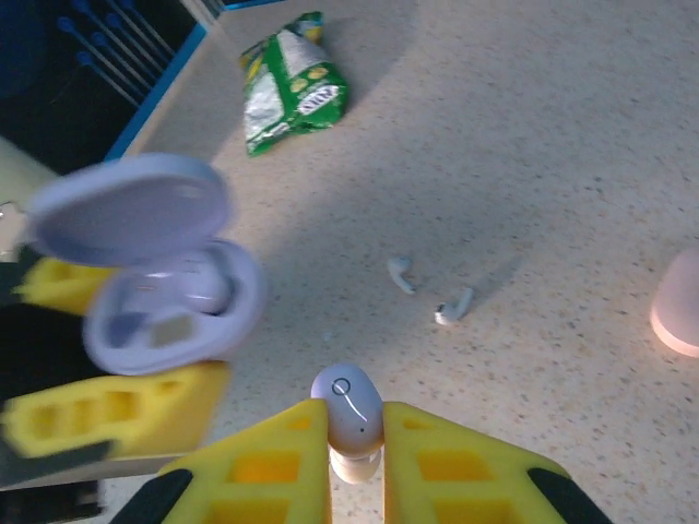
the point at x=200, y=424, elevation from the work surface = 160mm
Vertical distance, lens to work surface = 273mm
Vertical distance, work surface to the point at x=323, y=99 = 21mm
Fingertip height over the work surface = 183mm
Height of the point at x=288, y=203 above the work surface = 0mm
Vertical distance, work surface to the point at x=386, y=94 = 0mm
